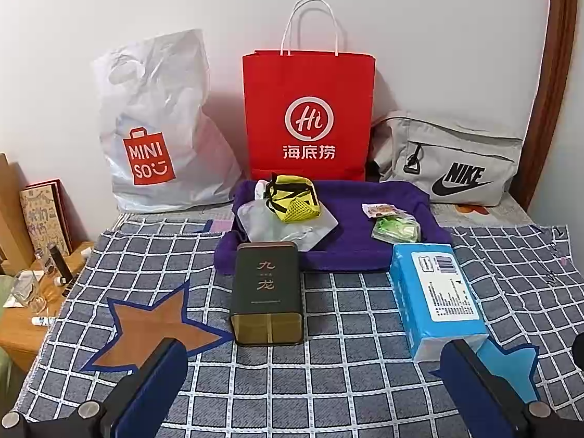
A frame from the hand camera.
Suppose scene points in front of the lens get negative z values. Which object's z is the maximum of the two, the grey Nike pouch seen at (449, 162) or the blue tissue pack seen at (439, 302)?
the blue tissue pack
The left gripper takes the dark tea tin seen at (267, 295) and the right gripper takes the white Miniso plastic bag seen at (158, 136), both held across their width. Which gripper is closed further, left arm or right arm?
left arm
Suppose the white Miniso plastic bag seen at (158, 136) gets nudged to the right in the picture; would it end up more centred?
yes
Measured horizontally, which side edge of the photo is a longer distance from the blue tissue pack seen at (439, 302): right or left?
left
